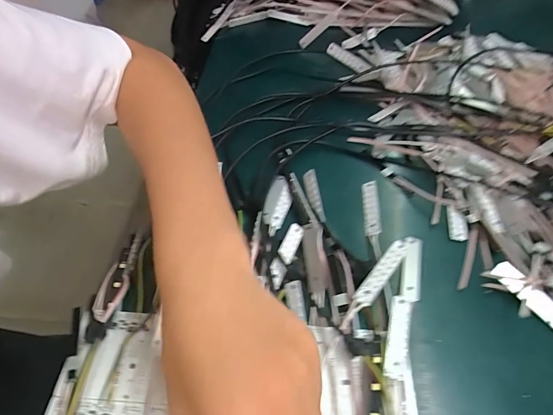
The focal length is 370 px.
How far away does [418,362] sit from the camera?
0.253 metres

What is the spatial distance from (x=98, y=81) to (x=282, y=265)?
0.185 meters

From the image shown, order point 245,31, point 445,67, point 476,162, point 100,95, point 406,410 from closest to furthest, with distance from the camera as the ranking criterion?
point 406,410
point 100,95
point 476,162
point 445,67
point 245,31

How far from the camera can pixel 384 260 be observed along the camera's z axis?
28.3 centimetres

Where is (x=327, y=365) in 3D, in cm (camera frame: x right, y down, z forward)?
(3.4, 10.5, 24.6)

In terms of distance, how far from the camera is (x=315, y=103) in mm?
415

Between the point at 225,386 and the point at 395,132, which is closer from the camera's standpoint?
the point at 225,386

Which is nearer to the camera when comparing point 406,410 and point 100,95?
point 406,410

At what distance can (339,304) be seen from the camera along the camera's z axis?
0.270 m

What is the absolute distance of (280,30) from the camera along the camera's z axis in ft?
1.767

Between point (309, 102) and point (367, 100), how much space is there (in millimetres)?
65

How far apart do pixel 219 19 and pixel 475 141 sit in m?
0.377

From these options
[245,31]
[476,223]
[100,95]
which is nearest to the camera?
[100,95]

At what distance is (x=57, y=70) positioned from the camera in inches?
8.75

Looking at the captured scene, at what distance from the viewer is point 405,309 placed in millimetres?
271

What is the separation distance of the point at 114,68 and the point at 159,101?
0.039 meters

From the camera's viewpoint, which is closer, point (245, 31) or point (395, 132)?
point (395, 132)

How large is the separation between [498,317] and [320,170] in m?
0.192

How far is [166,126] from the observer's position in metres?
0.279

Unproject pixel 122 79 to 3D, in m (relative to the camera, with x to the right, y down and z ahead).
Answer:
(-0.115, -0.095, 0.275)

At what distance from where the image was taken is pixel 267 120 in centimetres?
39.5

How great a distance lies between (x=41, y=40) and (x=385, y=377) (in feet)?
0.982

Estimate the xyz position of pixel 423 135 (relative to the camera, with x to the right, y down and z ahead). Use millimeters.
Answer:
(147, -72, 369)
